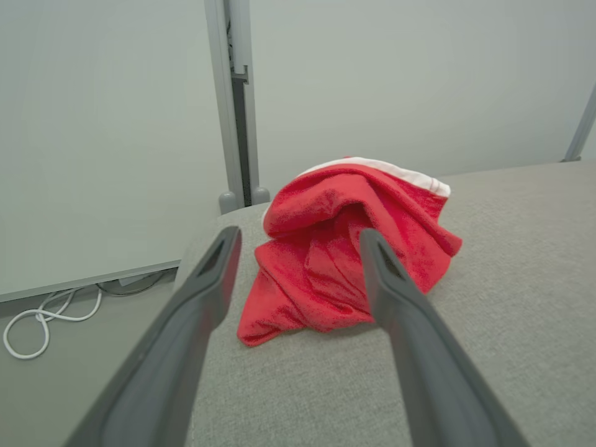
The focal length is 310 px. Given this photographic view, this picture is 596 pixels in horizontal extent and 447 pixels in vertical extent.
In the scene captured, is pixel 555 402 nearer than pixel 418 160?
Yes

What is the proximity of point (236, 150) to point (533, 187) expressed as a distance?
1.746 feet

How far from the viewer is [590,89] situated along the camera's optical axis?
2.794 ft

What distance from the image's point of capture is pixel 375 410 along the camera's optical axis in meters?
0.172

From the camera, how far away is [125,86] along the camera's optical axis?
0.529 meters

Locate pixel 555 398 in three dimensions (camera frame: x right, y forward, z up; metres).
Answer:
(0.149, 0.166, -0.102)

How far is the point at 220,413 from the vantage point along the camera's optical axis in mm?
189

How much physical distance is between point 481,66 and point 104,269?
40.06 inches

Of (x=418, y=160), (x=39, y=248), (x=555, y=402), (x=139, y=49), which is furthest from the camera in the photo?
(x=418, y=160)

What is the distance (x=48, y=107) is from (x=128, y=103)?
128 mm

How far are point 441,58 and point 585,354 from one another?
68.9 centimetres

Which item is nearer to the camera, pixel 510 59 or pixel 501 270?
pixel 501 270

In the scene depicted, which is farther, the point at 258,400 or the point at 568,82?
the point at 568,82

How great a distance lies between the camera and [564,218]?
31.9cm

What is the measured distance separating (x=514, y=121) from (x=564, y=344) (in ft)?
2.860

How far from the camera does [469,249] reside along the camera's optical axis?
0.284 m

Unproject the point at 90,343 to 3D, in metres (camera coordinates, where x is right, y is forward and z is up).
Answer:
(-0.442, 0.638, -0.254)

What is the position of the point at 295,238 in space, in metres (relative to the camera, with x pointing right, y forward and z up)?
(-0.002, 0.243, -0.012)

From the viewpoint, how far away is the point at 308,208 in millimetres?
208

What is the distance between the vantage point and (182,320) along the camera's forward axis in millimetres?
71

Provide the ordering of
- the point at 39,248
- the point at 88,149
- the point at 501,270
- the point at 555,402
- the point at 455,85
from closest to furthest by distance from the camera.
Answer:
the point at 555,402 < the point at 501,270 < the point at 88,149 < the point at 39,248 < the point at 455,85

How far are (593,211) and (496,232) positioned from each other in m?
0.138

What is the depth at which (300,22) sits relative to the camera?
558 mm
